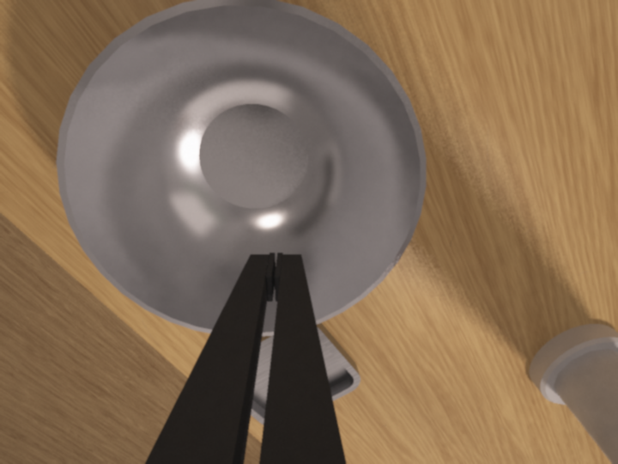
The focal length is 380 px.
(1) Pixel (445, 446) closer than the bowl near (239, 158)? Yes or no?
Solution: No
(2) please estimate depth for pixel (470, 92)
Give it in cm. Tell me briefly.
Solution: Pixel (470, 92) sits 23.7 centimetres from the camera.
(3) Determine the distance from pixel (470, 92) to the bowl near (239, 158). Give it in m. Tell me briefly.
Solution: Measured in 3D, the distance from pixel (470, 92) to the bowl near (239, 158) is 0.149 metres.
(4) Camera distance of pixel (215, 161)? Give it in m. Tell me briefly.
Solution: In this image, the depth of pixel (215, 161) is roughly 0.236 metres.
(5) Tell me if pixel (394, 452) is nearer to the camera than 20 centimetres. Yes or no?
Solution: No
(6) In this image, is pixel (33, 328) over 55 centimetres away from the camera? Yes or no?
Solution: Yes
